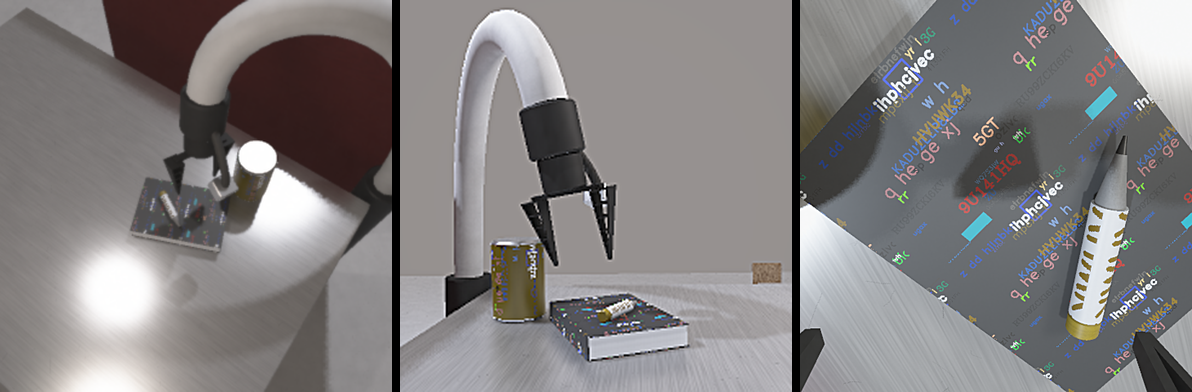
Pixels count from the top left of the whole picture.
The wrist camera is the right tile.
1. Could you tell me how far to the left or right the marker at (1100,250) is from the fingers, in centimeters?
right: 4.3 cm
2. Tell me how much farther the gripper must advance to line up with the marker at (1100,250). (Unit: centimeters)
5.2 cm
